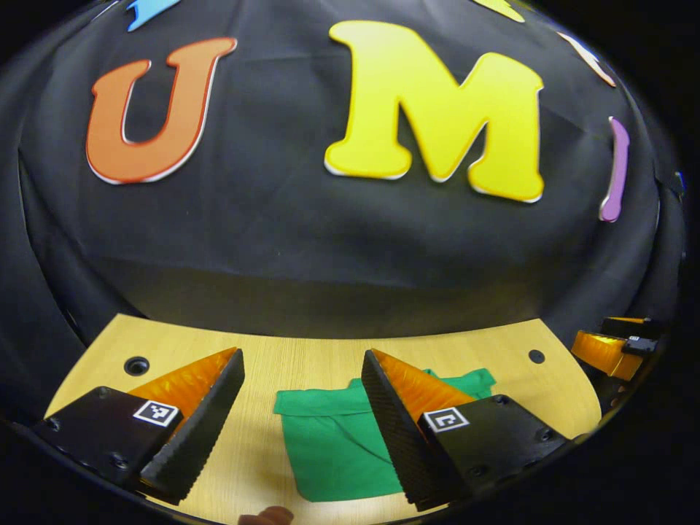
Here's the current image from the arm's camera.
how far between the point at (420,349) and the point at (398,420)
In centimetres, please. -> About 36.3 cm apart.
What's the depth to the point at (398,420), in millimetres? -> 75 mm, roughly.
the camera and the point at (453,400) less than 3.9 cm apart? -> No
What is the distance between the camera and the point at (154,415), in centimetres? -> 4.1 cm.
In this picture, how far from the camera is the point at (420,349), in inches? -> The camera is 15.8 in from the point at (420,349).
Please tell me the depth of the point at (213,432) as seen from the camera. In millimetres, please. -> 62 mm, roughly.
